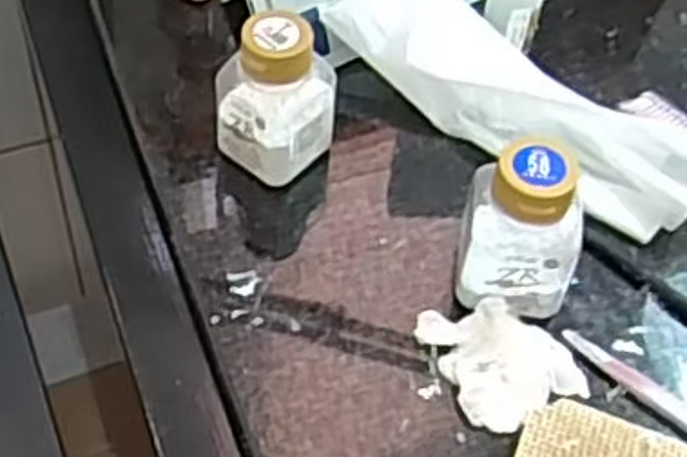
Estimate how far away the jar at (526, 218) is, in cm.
41.7
